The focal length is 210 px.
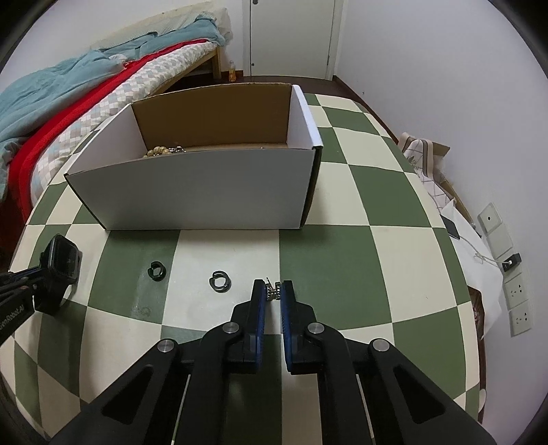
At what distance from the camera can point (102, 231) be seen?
0.487 feet

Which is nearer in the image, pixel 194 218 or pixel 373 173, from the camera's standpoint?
pixel 194 218

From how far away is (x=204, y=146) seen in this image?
213mm

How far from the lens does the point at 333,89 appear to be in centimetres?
157.8

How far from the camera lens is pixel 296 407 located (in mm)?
88

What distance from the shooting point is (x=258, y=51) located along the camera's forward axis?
1490 mm

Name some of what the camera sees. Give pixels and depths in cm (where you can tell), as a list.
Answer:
- green-and-cream checked bench (325, 274): 13.7 cm
- bead bracelet (159, 151)
- white cardboard box (206, 195): 12.2 cm
- small sparkly earring (273, 291): 12.8 cm

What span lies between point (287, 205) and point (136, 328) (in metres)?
0.13

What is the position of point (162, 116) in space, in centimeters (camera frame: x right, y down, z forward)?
(-11.7, -12.3, 17.6)

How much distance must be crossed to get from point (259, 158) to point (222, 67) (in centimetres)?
227.9

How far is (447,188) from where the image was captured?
1.903 ft

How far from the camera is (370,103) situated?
119.2 centimetres

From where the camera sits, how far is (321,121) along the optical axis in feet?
0.85

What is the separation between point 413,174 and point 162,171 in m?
0.26

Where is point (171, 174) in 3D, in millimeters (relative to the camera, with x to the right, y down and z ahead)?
(-57, -33, 106)

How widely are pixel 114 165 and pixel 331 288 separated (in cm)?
15.6

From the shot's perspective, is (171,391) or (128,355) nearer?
(171,391)

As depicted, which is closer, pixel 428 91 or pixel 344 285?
pixel 344 285
